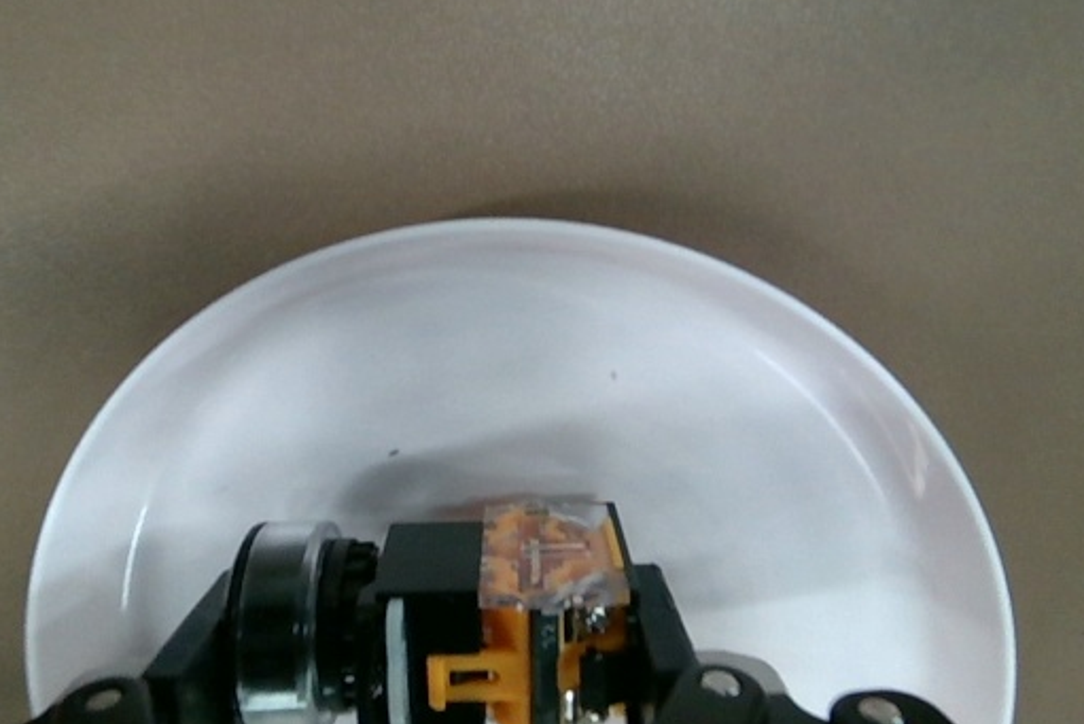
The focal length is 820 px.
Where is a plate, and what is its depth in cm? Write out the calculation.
Position in the image: (410, 374)
Edge pixels: (75, 454), (974, 500)
Apparent size = √((974 − 75)² + (500 − 454)²) = 900 px
Actual size ≈ 15.8 cm
Depth = focal length × actual size ÷ apparent size = 820 × 15.8 ÷ 900 = 14.4 cm
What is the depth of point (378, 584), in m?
0.129
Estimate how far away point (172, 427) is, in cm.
15.4
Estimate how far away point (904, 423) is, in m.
0.144
